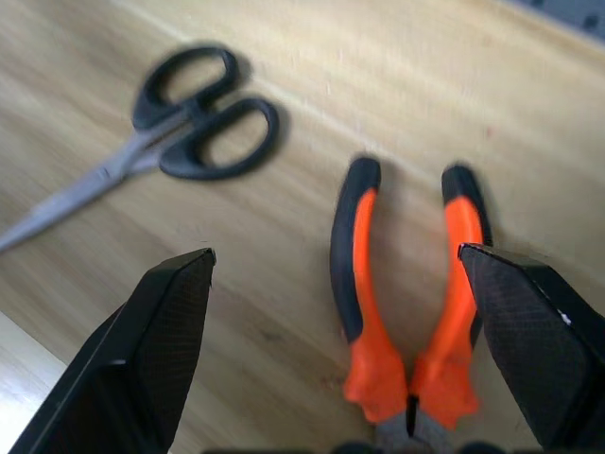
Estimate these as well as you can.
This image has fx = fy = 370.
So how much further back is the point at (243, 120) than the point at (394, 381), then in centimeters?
4.5 centimeters.
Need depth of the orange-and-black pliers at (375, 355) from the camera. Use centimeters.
12.4 centimeters.
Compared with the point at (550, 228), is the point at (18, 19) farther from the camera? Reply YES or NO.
YES.
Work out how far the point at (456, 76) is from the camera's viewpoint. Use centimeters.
17.4 centimeters.
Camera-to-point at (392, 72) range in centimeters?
17.5 centimeters.
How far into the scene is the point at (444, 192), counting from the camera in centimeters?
15.0 centimeters.
